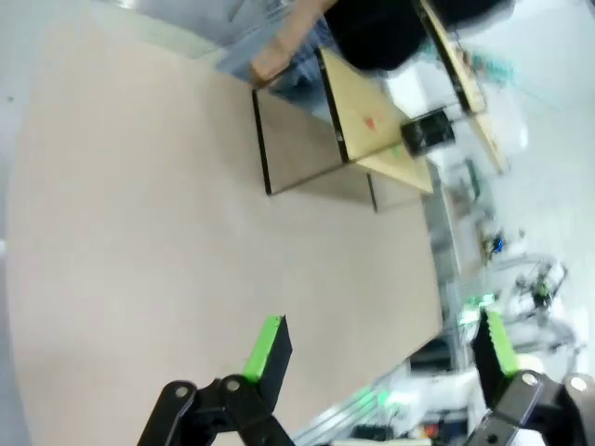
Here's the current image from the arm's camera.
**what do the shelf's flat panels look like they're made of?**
Light wood

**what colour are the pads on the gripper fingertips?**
The pads are bright green.

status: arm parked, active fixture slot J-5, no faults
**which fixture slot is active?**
The active fixture slot is J-5.

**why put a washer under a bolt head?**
It spreads the clamping load and protects the surface underneath.

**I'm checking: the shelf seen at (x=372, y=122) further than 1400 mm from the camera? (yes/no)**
no

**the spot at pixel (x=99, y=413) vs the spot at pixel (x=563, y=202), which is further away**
spot at pixel (x=563, y=202)

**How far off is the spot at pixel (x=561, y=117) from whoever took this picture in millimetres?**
2485

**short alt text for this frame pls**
Gripper above a table, person holding a small shelf

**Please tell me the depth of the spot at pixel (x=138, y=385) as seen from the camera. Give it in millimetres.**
316

